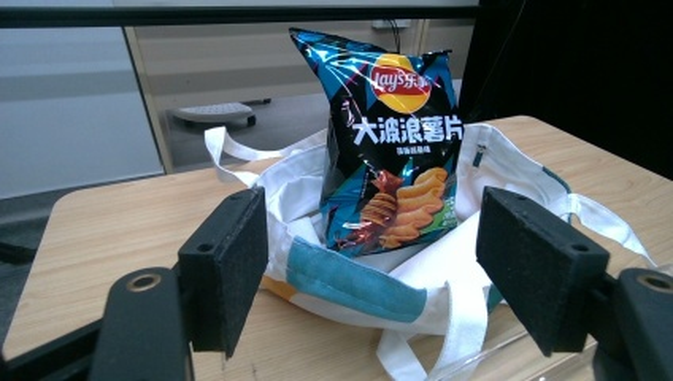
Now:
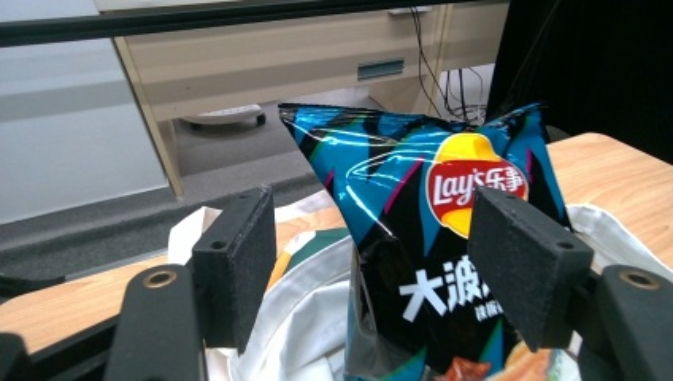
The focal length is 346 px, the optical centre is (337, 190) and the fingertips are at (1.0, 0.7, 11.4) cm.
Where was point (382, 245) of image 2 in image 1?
[344, 99]
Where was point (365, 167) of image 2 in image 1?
[336, 61]
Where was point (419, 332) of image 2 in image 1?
[362, 151]
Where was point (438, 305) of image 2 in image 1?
[374, 138]
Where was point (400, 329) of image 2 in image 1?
[352, 148]
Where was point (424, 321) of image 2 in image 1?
[365, 145]
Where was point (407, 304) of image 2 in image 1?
[356, 134]
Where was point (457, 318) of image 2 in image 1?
[384, 148]
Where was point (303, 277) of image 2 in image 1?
[295, 164]
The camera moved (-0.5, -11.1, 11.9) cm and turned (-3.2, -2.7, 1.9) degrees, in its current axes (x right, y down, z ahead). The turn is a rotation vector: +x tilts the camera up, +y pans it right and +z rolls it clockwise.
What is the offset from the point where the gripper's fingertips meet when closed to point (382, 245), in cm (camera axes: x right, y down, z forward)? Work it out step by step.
Match in image 1: (344, 99)
Lens distortion: small
With the camera's turn undone = (344, 99) rotated by (3.2, 2.7, -1.9) degrees = (357, 77)
Shift in y = 77 - 245 = -168 px
Pixels from centre = 77 - 190 = -113 px
Depth = (focal length * move down - pixels from centre * move ahead) / shift = (346 * (-11.1) - (-113) * 11.9) / (-168) = (-3840.6 - (-1344.7)) / (-168) = -2495.9 / (-168) = 14.9 cm
Right of the camera = (x - centre x) * depth / focal length = (382 - 337) * 14.9 / 346 = 1.9 cm
Down from the camera = (y - centre y) * depth / focal length = (245 - 190) * 14.9 / 346 = 2.4 cm
From the fingertips = (right, down, depth) - fingertips = (1.9, 2.4, 14.9) - (1.0, 0.7, 11.4) = (0.9, 1.7, 3.5) cm
Between the fingers? no
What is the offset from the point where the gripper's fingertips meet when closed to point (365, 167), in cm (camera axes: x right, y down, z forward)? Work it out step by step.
Match in image 1: (336, 61)
Lens distortion: small
With the camera's turn undone = (336, 61) rotated by (3.2, 2.7, -1.9) degrees = (348, 38)
Shift in y = 38 - 167 = -129 px
Pixels from centre = 38 - 190 = -152 px
Depth = (focal length * move down - pixels from centre * move ahead) / shift = (346 * (-11.1) - (-152) * 11.9) / (-129) = (-3840.6 - (-1808.8)) / (-129) = -2031.8 / (-129) = 15.8 cm
Right of the camera = (x - centre x) * depth / focal length = (365 - 337) * 15.8 / 346 = 1.3 cm
Down from the camera = (y - centre y) * depth / focal length = (167 - 190) * 15.8 / 346 = -1.1 cm
From the fingertips = (right, down, depth) - fingertips = (1.3, -1.1, 15.8) - (1.0, 0.7, 11.4) = (0.3, -1.8, 4.4) cm
Between the fingers? no
